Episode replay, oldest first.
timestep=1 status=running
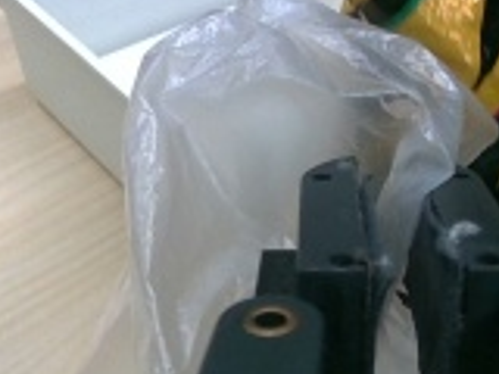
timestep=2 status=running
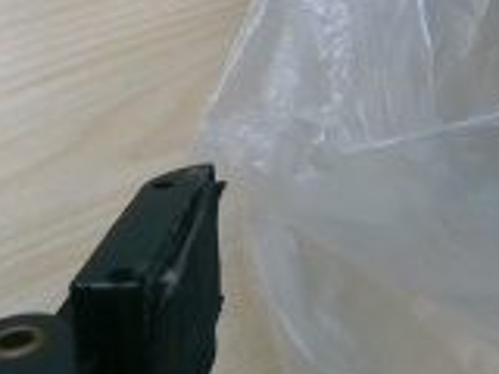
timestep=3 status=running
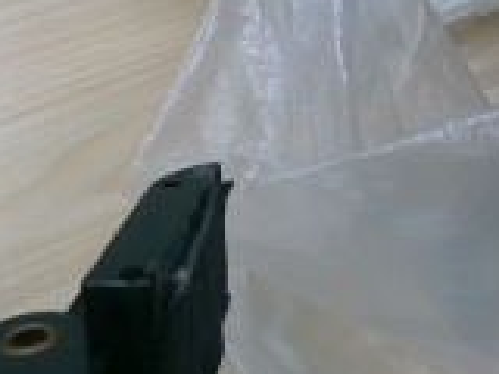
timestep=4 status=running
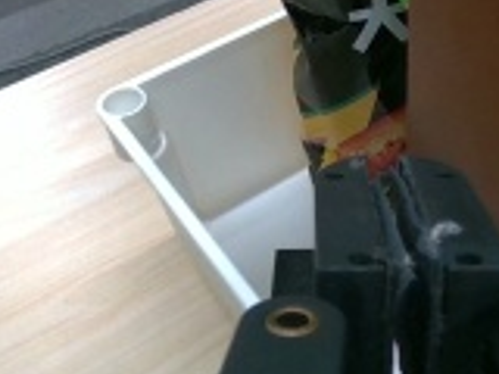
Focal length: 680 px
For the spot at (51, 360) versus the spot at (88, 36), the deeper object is the spot at (88, 36).
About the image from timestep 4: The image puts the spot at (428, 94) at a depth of 13.6 centimetres.
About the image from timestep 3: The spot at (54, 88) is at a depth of 28.1 centimetres.
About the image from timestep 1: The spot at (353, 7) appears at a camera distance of 15.5 centimetres.
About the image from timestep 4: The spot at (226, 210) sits 32.2 centimetres from the camera.
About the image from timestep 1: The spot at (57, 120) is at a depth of 38.1 centimetres.
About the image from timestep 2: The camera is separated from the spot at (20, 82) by 25.7 centimetres.
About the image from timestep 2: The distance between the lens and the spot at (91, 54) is 27.0 centimetres.
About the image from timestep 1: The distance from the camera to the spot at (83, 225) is 33.1 centimetres.
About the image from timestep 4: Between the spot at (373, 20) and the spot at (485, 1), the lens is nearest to the spot at (485, 1).
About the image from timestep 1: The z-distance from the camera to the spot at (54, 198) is 34.2 centimetres.
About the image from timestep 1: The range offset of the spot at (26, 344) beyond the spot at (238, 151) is 14.7 centimetres.
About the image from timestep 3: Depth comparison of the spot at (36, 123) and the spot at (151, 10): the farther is the spot at (151, 10).
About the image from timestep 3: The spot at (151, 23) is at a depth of 31.5 centimetres.
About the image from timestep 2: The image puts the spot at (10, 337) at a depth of 7.3 centimetres.
